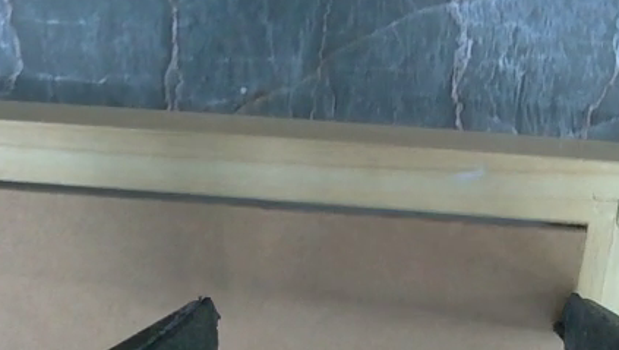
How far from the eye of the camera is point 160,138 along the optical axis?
150 millimetres

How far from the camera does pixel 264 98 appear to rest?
156 millimetres

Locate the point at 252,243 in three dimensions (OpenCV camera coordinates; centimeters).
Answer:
(-1.3, 1.7, 15.5)

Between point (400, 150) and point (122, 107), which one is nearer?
point (400, 150)

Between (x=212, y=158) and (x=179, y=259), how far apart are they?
29mm

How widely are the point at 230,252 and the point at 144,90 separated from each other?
0.145ft

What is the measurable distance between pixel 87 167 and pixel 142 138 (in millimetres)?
16

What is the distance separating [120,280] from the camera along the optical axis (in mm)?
167

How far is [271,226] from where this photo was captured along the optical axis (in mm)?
152

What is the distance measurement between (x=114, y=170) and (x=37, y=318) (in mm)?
53

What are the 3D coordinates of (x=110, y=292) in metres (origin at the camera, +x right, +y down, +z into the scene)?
(-0.050, 0.030, 0.169)

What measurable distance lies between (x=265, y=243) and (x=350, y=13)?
5.6 centimetres

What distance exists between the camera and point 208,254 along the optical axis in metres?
0.16

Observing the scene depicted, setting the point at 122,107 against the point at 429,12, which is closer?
the point at 429,12

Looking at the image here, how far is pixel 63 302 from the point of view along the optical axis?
17.3 cm

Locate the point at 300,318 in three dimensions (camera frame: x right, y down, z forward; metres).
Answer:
(-0.002, 0.036, 0.160)

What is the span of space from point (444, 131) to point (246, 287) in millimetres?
62

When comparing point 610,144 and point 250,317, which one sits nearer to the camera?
point 610,144

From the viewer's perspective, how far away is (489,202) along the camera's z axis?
0.14 m

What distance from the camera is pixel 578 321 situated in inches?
5.08

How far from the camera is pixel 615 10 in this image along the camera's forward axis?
131mm
